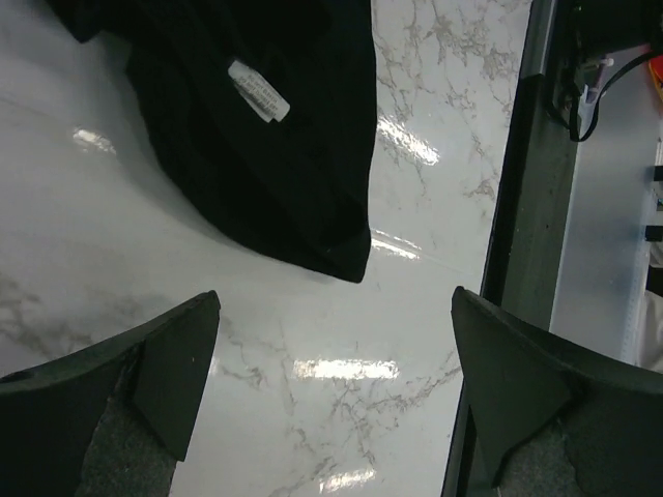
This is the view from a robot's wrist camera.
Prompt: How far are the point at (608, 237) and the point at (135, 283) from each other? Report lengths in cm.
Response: 61.5

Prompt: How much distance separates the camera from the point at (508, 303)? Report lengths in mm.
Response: 359

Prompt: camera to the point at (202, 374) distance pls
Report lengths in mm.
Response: 131

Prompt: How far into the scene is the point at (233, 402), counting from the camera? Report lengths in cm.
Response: 18.3

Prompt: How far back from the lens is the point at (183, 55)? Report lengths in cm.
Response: 12.8

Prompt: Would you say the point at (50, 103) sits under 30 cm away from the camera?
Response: Yes

